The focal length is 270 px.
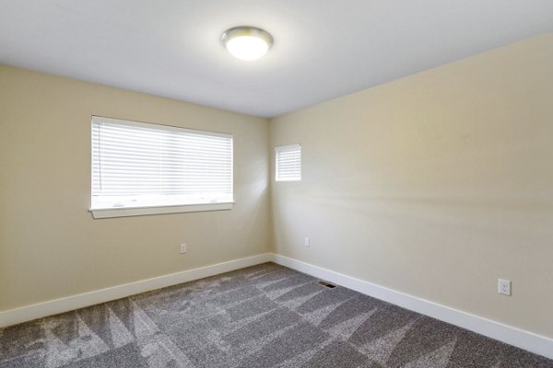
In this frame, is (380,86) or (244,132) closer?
(380,86)

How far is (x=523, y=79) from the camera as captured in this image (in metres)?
2.01

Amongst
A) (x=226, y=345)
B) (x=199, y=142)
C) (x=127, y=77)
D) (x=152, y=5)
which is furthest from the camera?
(x=199, y=142)

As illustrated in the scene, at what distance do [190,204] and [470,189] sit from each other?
3028 mm

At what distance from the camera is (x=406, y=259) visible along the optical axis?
8.82 ft

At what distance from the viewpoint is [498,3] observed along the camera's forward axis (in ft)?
5.18

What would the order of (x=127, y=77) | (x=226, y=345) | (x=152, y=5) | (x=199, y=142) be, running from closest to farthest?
(x=152, y=5) → (x=226, y=345) → (x=127, y=77) → (x=199, y=142)

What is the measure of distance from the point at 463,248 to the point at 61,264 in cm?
375

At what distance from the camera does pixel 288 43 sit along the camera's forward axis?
6.65 ft

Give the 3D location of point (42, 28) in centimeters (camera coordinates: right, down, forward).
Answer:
(-159, -106, 182)

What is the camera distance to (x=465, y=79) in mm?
2285

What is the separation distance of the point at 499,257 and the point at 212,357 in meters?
2.36

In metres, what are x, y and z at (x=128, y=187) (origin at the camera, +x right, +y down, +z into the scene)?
(-1.67, 0.04, 3.02)

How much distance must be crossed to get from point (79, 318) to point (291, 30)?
3086mm

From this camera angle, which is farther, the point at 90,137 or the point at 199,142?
the point at 199,142

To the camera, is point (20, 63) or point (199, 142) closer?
point (20, 63)

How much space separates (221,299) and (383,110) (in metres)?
2.68

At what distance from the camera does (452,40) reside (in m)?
2.00

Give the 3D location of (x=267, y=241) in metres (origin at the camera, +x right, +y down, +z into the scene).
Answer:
(-0.14, 0.93, 4.32)

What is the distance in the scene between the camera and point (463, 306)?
2.32 m

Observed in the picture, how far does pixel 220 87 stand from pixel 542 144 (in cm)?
283

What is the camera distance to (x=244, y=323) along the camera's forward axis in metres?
2.40

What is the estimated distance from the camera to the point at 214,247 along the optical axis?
369cm
